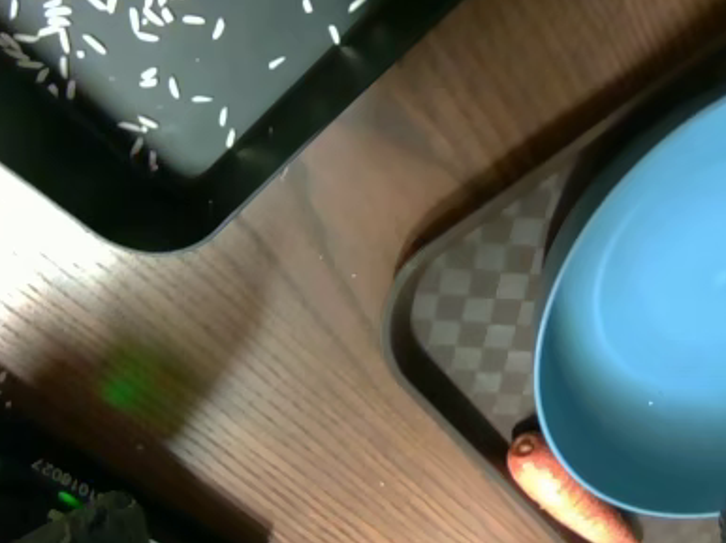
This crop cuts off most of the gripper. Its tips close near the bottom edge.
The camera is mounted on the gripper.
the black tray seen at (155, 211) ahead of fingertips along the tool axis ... 12.1 cm.
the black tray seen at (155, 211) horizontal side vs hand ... Left.
